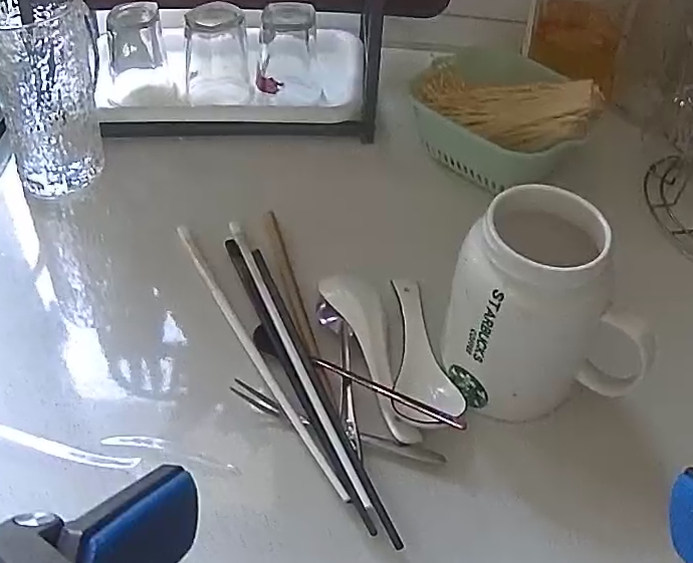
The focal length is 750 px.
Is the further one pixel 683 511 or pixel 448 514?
pixel 448 514

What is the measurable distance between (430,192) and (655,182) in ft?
0.674

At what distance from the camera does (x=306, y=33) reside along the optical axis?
0.624m

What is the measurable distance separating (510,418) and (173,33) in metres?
0.450

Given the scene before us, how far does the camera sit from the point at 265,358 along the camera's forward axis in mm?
477

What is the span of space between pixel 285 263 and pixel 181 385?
12.1 cm

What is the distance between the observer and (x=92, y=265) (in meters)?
0.531

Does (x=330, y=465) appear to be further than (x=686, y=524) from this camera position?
Yes

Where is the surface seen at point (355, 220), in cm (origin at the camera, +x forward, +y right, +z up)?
(57.2, 0.6, 4.7)

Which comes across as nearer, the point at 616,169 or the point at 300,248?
the point at 300,248

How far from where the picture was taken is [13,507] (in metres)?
0.395

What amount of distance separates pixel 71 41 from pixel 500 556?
0.452 meters

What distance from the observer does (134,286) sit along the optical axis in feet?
1.694

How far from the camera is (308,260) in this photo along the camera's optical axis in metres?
0.539

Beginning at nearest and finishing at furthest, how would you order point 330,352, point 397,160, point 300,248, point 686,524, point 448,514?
point 686,524, point 448,514, point 330,352, point 300,248, point 397,160

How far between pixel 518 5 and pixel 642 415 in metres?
0.449

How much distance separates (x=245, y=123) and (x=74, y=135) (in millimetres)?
149

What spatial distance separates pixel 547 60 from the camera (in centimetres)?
65.7

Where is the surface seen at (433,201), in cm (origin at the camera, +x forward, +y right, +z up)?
(59.1, 6.8, 6.4)

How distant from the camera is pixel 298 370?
0.461m

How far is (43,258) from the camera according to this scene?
0.533 m

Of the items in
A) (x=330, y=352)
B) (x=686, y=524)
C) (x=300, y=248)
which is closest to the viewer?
(x=686, y=524)

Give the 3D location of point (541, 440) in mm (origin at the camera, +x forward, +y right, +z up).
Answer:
(441, 118, -97)
